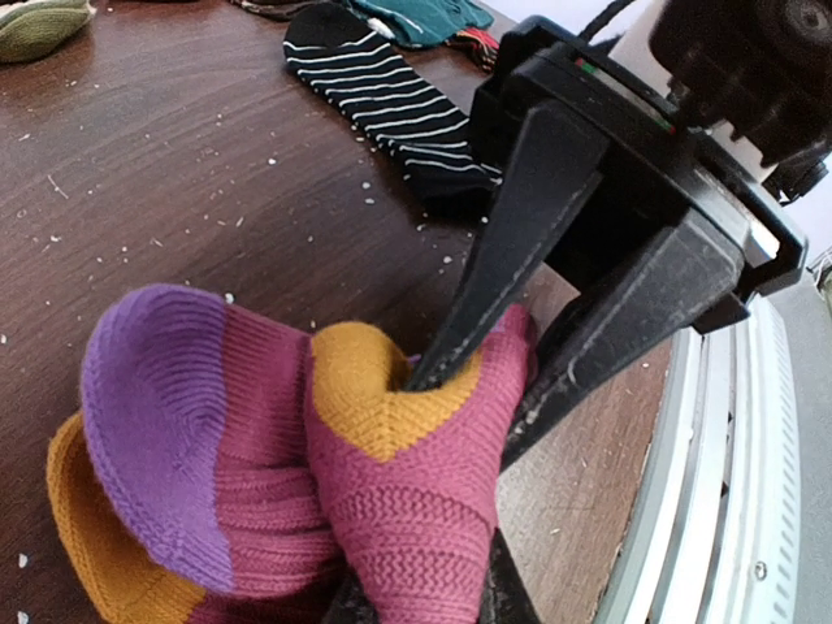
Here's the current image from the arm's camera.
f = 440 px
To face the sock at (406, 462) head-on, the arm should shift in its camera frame up.
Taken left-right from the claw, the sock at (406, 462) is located 0.2 inches to the left.
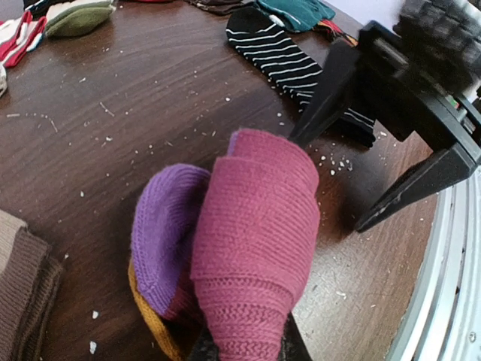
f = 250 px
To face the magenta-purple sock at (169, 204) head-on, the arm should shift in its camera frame up.
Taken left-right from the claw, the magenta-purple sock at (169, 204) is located 1.3 inches to the left.
